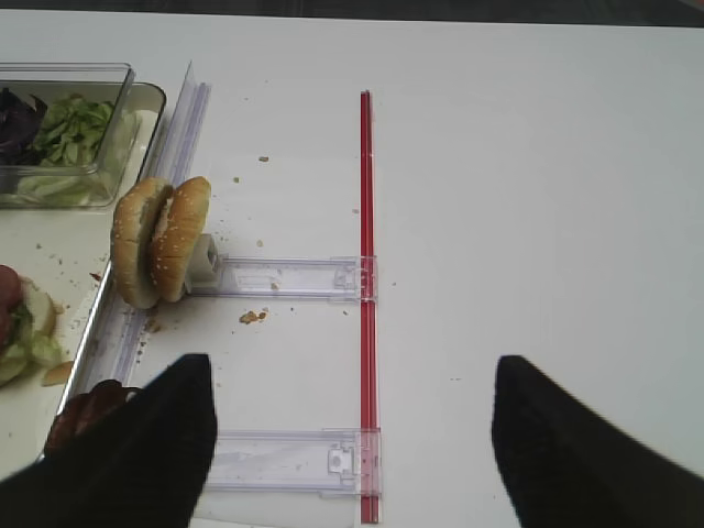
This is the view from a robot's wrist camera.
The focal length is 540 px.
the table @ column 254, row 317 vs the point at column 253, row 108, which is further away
the point at column 253, row 108
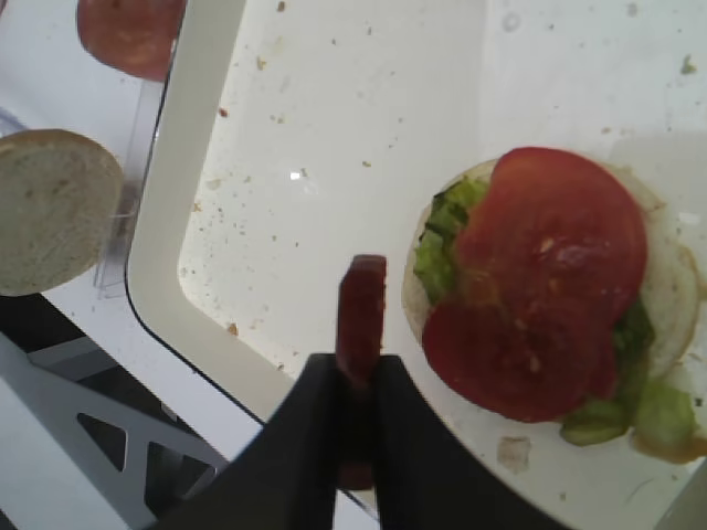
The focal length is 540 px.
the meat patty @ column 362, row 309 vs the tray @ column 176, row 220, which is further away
the tray
